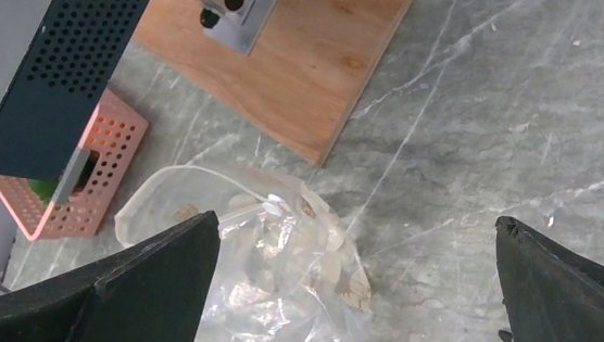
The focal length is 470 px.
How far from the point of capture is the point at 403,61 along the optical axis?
47.0 cm

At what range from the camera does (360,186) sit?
0.475 m

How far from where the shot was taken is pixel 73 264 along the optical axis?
76.1 cm

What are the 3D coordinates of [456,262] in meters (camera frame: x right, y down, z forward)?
(0.136, 0.080, 0.399)

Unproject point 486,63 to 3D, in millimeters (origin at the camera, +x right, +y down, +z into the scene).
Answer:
(170, -100, 415)

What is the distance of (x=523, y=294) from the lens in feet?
0.371

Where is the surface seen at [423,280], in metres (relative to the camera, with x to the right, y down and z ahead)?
(0.110, 0.099, 0.415)

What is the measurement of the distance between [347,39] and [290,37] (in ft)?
0.267

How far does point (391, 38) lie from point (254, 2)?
0.678 feet

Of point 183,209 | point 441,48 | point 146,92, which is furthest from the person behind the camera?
point 146,92

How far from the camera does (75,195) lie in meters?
0.681

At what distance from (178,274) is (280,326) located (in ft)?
0.955

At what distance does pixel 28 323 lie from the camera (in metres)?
0.075

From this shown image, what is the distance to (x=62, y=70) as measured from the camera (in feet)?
0.856

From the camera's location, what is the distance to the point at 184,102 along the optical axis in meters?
0.674

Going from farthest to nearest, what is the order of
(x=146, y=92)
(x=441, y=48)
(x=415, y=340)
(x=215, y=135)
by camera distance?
(x=146, y=92), (x=215, y=135), (x=441, y=48), (x=415, y=340)

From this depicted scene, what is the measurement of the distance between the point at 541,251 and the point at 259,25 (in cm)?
53.7

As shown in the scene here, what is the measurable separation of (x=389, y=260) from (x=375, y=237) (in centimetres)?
2.7

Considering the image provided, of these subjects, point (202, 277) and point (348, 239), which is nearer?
point (202, 277)

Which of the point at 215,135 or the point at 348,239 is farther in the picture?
the point at 215,135

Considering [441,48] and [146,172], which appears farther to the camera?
[146,172]

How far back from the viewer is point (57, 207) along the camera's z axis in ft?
2.190

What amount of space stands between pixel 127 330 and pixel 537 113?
373mm
